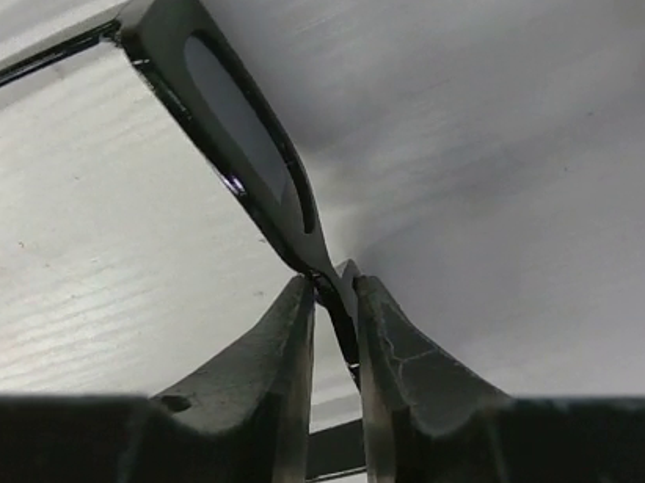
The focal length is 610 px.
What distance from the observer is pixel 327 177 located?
166mm

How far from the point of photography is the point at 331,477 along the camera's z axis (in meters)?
0.250

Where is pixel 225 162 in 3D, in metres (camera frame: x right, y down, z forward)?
(-0.019, -0.015, 0.119)

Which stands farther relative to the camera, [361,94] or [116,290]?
[116,290]

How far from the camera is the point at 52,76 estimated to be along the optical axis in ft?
0.497

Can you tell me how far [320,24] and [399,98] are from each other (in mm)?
27

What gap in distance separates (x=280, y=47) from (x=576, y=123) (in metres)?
0.077

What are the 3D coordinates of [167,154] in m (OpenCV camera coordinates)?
(-0.041, -0.023, 0.164)

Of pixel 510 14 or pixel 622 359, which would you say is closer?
pixel 510 14

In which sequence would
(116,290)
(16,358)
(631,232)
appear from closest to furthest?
(631,232) < (116,290) < (16,358)

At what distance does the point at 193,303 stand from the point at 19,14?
9.5 cm

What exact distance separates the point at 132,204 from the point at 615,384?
17.2 cm

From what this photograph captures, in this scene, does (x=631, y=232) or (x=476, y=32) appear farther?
(x=631, y=232)

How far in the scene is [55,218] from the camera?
17.8 centimetres

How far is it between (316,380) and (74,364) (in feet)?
0.275

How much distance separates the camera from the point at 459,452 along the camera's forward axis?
0.042 m

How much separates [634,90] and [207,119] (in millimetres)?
104

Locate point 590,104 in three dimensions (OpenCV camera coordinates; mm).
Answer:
(67, -34, 150)

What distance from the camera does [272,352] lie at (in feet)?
0.318

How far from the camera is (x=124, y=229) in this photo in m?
0.180

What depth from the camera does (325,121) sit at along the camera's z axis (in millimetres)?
156

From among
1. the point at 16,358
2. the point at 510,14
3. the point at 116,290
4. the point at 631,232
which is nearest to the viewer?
the point at 510,14

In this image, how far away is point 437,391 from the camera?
0.263 ft
